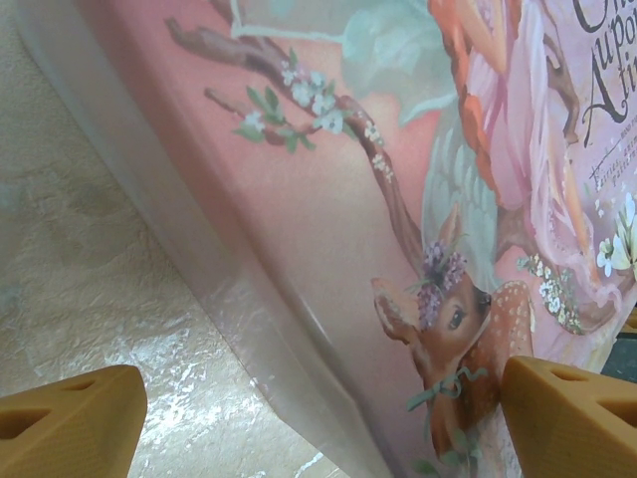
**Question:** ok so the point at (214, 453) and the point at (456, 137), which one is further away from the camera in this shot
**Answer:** The point at (214, 453)

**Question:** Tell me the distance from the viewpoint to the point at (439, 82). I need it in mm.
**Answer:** About 77 millimeters

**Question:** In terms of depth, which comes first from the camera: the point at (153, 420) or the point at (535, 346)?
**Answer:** The point at (535, 346)

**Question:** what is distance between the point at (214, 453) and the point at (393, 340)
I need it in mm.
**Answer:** About 105 millimeters

